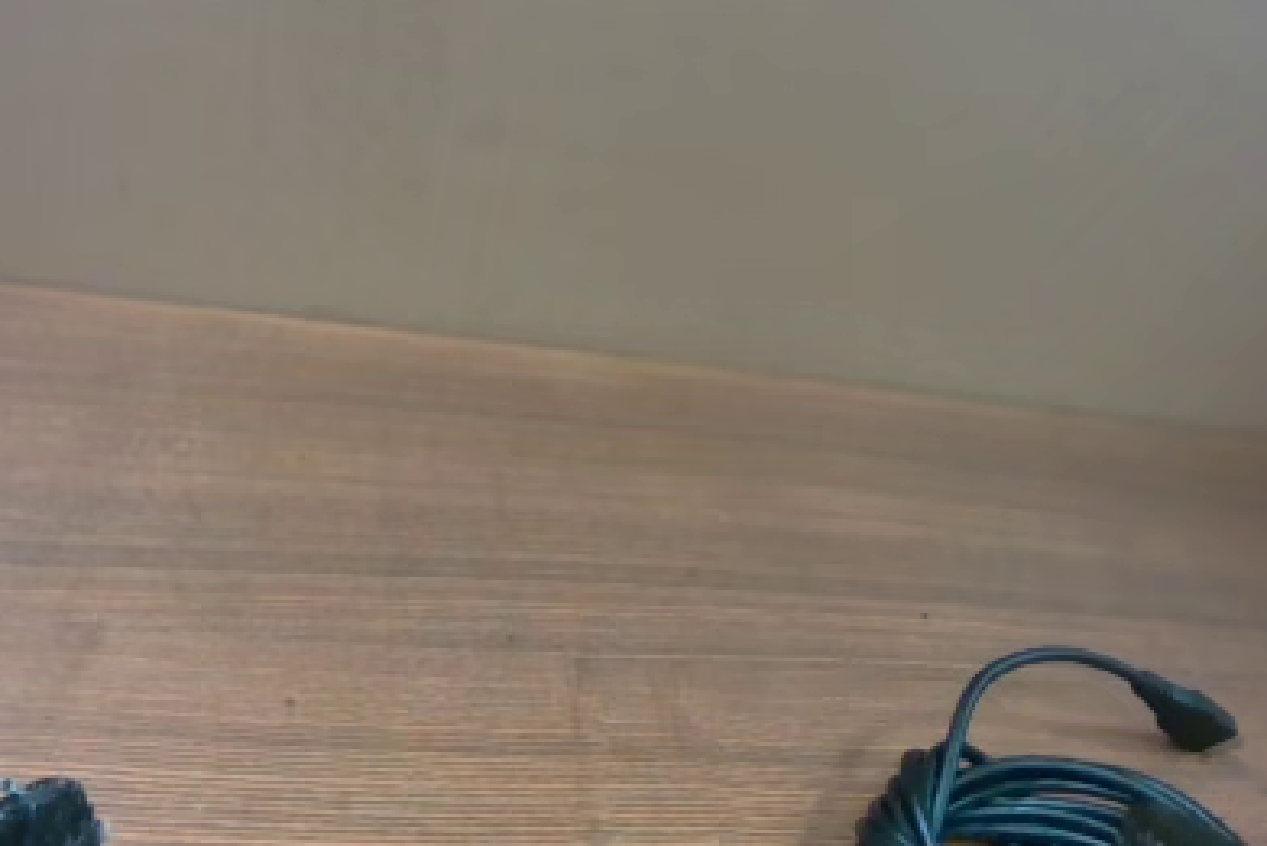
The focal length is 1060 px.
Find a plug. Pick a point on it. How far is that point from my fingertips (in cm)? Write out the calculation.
Where the fingertips would meet: at (607, 844), depth ~ 9.5 cm
Plug: at (1194, 724), depth ~ 40.1 cm
Forward = object depth - fingertip depth = 40.1 - 9.5 = 30.6 cm
Right of the fingertips ~ 22.2 cm
Down from the fingertips ~ 6.3 cm
Straight-line distance = sqrt(forward**2 + right**2 + down**2) = sqrt(30.6**2 + 22.2**2 + 6.3**2) = 38.3 cm
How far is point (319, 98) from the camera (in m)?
0.546
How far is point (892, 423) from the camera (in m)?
0.633
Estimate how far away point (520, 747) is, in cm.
34.6
